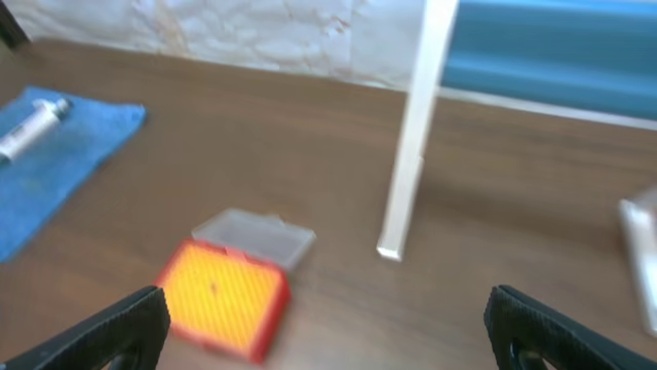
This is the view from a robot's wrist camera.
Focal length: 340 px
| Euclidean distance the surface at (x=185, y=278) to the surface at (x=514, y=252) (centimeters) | 38 |
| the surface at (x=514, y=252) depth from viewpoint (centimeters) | 40 |
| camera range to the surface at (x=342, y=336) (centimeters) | 35 |
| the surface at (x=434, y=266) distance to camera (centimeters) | 40 |
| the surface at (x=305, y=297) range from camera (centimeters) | 38 |
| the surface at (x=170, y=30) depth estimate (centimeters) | 69 |
